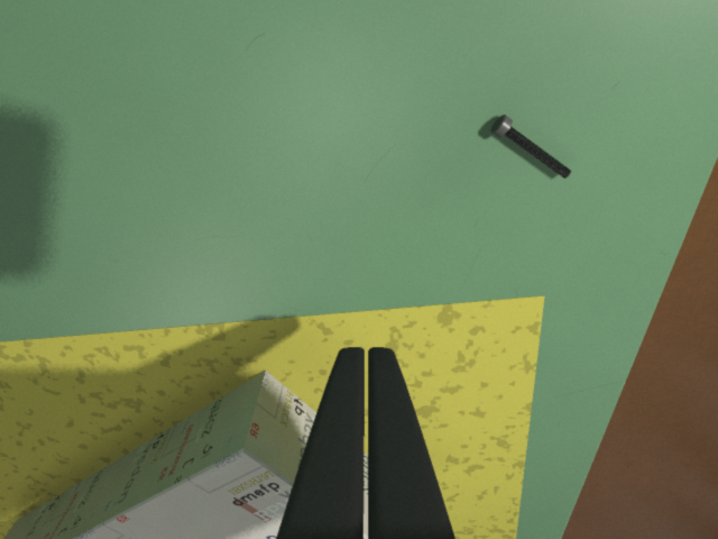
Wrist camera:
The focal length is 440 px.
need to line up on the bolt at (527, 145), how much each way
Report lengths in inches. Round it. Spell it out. Two inches right, then two inches up
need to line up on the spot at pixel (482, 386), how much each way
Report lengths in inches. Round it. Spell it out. Two inches right, then two inches down
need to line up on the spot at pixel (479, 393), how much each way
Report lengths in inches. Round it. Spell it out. Two inches right, then two inches down
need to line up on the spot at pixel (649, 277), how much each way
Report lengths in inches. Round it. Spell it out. Four inches right, then zero inches up
